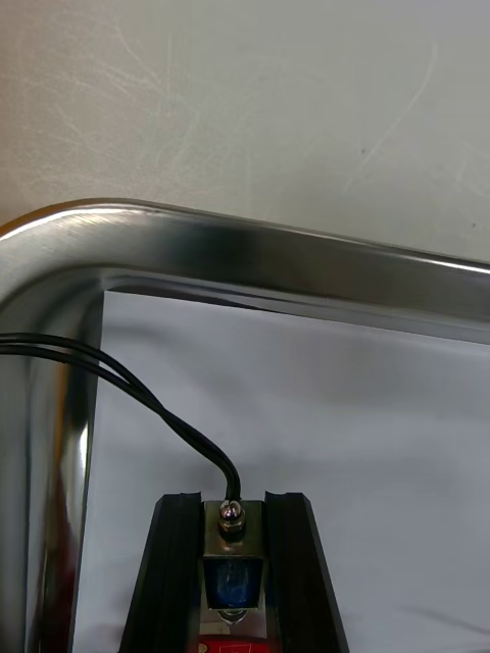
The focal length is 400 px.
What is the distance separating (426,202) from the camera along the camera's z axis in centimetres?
10.8

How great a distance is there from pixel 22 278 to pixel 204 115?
57mm

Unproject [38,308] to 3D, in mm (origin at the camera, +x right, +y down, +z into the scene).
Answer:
(-40, -2, 82)

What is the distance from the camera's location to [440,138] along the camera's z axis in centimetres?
10.4

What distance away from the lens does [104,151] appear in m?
0.10

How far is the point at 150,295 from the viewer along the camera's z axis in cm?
10.3

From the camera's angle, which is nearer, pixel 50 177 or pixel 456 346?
pixel 50 177

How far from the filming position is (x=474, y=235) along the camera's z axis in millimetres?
112

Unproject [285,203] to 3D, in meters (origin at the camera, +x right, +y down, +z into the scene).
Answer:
(0.013, -0.029, 0.104)

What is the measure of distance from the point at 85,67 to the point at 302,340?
0.09 metres

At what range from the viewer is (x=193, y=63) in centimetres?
9.3

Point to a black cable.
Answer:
(153, 403)

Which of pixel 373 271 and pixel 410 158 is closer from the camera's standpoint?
pixel 373 271

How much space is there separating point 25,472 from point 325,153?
0.11 meters

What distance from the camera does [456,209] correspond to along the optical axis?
110mm

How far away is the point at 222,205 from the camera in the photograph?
10.2cm

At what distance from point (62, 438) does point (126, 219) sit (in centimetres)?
6.6

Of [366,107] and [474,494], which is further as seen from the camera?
[474,494]
